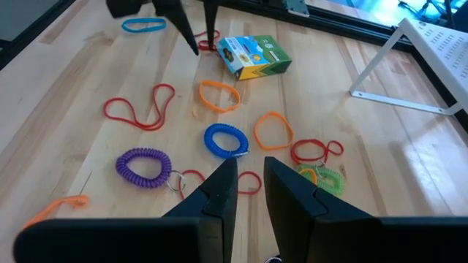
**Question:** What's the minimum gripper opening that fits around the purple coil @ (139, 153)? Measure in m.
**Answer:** ~0.055 m

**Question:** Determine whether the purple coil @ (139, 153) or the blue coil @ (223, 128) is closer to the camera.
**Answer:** the purple coil

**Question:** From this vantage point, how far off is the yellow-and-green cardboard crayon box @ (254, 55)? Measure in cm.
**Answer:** ~37.4 cm

